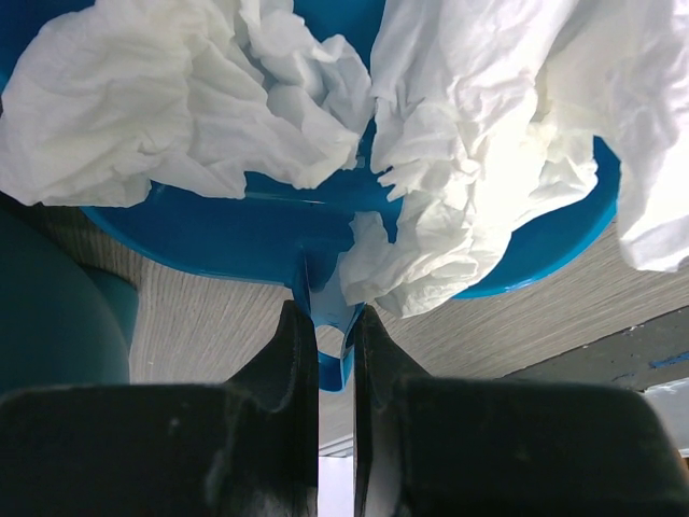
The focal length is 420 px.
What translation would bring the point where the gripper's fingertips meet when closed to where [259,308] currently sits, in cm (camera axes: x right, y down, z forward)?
(-3.5, 0.3, 4.1)

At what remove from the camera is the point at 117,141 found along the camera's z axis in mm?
75

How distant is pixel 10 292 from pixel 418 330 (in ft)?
0.542

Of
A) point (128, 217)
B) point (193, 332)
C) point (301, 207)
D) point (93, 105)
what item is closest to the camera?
point (93, 105)

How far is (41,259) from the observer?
0.374 feet

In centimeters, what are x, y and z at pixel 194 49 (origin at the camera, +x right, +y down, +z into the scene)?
(-2.7, -3.8, 7.5)

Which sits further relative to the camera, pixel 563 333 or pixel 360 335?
pixel 563 333

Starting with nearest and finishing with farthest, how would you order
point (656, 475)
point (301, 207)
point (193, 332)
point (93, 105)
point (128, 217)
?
point (656, 475), point (93, 105), point (128, 217), point (301, 207), point (193, 332)

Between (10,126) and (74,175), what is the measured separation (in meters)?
0.011

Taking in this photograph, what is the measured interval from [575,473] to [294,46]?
0.262 feet

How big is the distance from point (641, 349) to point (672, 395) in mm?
109

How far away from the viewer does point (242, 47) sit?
8.2cm

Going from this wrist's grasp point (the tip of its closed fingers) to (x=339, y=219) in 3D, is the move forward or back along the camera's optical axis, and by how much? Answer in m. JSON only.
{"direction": "back", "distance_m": 0.020}

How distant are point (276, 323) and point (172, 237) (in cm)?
9.6

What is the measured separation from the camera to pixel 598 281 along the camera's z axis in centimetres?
17.0

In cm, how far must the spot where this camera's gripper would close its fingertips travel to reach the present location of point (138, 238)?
6.9

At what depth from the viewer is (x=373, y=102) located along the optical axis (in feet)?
0.278

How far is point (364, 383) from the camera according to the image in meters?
0.082

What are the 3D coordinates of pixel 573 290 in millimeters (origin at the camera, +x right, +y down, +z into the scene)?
(96, 12, 177)

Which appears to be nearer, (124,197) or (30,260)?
(124,197)

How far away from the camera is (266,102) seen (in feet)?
0.278

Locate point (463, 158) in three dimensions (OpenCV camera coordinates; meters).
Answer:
(0.021, -0.018, 0.076)

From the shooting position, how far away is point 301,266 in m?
0.127

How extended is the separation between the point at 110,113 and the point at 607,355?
27.4cm

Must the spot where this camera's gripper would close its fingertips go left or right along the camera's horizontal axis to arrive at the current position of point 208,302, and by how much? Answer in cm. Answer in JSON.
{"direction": "left", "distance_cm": 5.6}

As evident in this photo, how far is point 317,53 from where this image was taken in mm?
81

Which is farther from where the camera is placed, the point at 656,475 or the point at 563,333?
the point at 563,333
